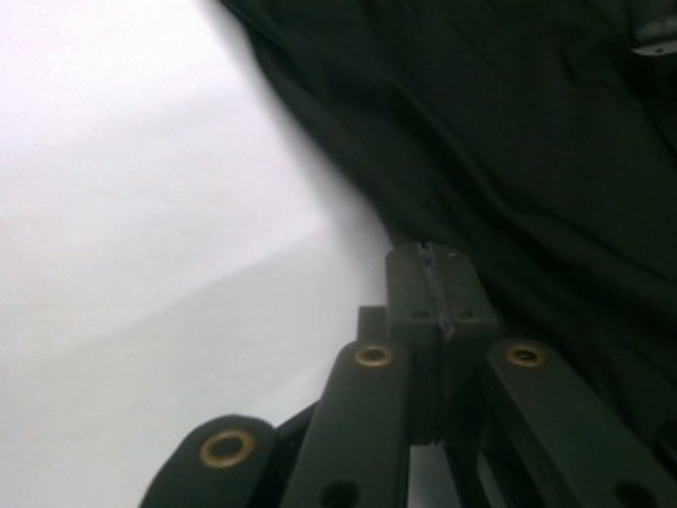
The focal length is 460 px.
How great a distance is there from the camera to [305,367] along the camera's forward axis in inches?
4.95

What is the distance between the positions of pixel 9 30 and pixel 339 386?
0.166m

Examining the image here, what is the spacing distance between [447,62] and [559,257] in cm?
9.1

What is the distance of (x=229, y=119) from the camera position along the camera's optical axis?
157 millimetres

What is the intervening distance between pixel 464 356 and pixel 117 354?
8.8 centimetres

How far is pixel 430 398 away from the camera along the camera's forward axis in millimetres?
81

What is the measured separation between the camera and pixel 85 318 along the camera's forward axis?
0.401ft

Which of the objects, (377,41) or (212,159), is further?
(377,41)

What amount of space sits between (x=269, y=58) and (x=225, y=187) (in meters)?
0.057

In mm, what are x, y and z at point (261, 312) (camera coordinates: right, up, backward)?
(-21, -16, -130)

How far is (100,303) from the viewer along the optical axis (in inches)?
4.90

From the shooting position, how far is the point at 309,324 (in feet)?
0.431

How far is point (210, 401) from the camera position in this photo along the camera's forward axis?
0.118m

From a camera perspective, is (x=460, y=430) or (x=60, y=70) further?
(x=60, y=70)

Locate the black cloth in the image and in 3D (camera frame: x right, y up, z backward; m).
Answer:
(584,191), at (0.094, 0.024, -0.167)

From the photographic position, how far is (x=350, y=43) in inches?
7.06

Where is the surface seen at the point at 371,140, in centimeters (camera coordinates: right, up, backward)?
(1.2, 4.0, -16.0)

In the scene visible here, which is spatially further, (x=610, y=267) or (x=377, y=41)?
(x=377, y=41)
